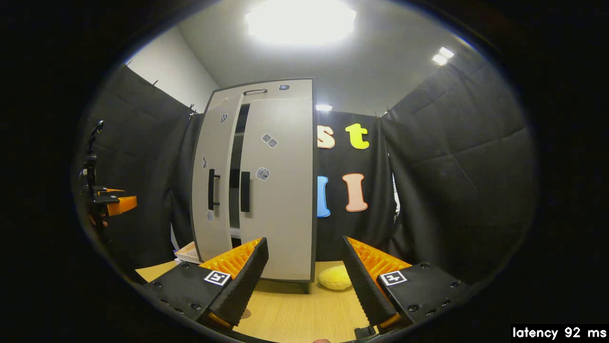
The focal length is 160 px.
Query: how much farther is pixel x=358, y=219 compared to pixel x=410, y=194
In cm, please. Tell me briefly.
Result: About 17.1 cm further away.
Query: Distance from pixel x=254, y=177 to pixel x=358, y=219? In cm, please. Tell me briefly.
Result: Estimated: 80.2 cm.
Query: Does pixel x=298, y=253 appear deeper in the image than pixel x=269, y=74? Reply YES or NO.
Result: NO
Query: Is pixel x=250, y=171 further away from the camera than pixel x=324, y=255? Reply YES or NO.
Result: NO
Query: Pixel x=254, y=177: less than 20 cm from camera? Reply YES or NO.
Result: NO
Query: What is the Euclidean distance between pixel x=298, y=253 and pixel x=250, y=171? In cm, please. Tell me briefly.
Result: 35.2 cm or so.
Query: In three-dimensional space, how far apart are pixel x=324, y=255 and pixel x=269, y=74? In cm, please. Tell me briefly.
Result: approx 286.1 cm
